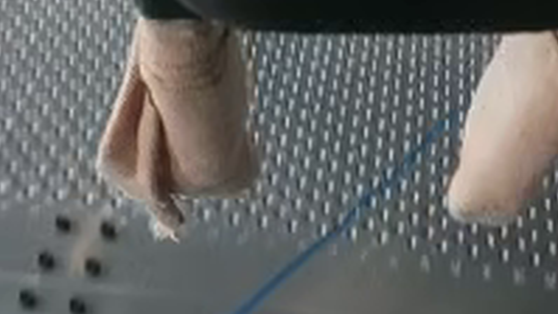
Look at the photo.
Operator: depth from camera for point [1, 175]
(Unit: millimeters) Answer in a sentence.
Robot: Point [1, 175] is at a depth of 598 mm.
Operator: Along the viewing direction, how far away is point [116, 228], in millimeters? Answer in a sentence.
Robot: The distance from the camera to point [116, 228] is 566 mm.
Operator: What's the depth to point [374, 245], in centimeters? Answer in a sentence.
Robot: The camera sees point [374, 245] at a depth of 56.1 cm.
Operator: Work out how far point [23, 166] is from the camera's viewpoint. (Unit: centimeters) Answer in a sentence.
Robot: From the viewpoint of this photo, point [23, 166] is 60.5 cm away.
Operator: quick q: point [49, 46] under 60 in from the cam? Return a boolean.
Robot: true
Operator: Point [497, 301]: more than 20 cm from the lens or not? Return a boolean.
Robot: true
